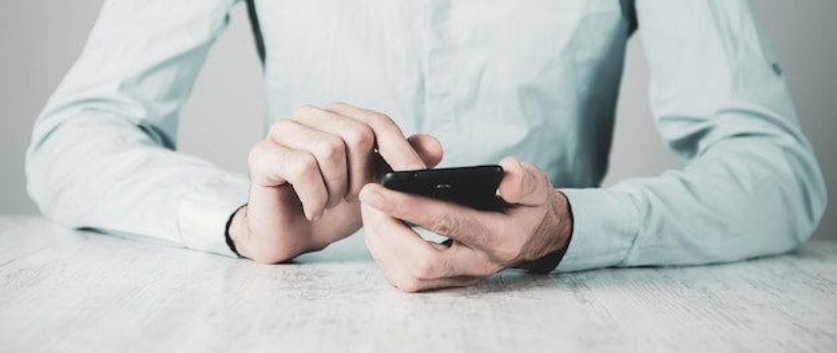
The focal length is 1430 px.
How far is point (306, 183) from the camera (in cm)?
94.4
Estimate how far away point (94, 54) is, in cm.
133.3
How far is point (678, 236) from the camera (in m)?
1.08
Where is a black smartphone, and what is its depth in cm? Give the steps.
Pixel: (452, 185)
Edge pixels: (383, 179), (496, 189)
Span in pixels = √((496 − 383)² + (189 − 179)²) = 113 px
Physical span ≈ 7.1 cm
Distance = focal length × physical span ÷ span in pixels = 1430 × 7.1 ÷ 113 = 89.8 cm
